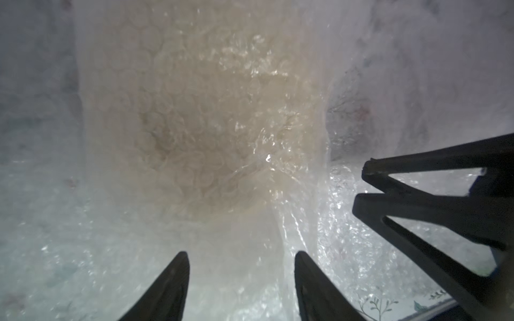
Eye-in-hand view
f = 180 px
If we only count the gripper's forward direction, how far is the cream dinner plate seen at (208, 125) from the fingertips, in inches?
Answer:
~2.2 in
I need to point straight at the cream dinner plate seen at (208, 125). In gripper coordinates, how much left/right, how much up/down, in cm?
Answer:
Left by 2.6 cm, up by 5.3 cm
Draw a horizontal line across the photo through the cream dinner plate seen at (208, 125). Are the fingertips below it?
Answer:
Yes
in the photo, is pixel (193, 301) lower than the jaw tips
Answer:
Yes
